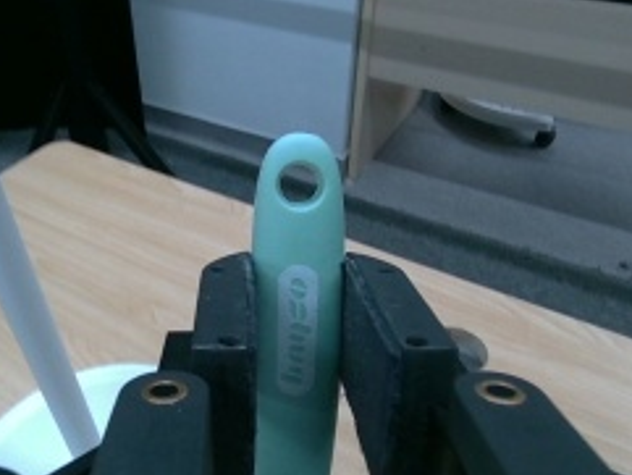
1. Work out how far the green spatula at (x=297, y=345) is from the camera's viewpoint. (Unit: meters) No need to be exact. Just the number.
0.1
2. Give the depth of the point at (x=192, y=61) relative to the camera. (Unit: meters) No need to be exact. Just the number.
1.7
3. From where this photo was taken, how far away is the point at (x=483, y=234) in meters? No need to be exact. Just the number.
1.5
4. Report the depth value at the point at (x=475, y=350). (Unit: meters) No need to be exact. Just the number.
0.5
